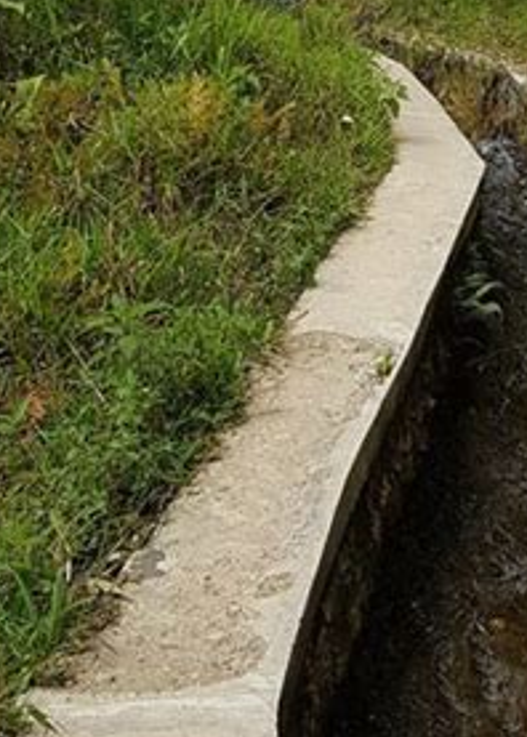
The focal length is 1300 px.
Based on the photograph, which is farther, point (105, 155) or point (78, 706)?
point (105, 155)

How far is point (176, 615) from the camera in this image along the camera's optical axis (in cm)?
255

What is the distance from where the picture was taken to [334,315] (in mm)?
3905

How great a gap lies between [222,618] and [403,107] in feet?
15.0

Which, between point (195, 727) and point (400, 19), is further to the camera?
point (400, 19)

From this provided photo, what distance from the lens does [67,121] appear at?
166 inches

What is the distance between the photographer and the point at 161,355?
127 inches

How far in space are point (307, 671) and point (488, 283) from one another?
282 centimetres

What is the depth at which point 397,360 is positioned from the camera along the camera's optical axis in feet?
12.0

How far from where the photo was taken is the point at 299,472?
9.96ft

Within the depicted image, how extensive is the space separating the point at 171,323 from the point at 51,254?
387mm

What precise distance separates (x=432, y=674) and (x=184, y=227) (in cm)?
160

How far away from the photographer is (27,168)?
396cm

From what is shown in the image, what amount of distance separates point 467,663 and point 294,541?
0.62m

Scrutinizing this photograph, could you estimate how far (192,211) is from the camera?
4.11 meters

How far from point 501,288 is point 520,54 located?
11.1ft

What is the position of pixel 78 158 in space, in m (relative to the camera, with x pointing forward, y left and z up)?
(4.08, 0.58, 0.66)

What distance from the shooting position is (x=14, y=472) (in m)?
2.85

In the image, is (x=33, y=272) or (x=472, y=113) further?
(x=472, y=113)

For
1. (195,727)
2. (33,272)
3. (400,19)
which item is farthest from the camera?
(400,19)

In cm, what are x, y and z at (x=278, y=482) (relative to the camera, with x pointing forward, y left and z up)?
(299, -4, -26)

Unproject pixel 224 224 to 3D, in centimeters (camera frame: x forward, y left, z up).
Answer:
(416, 12, 46)

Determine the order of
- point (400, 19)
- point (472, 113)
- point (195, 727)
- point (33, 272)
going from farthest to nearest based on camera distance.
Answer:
point (400, 19) → point (472, 113) → point (33, 272) → point (195, 727)
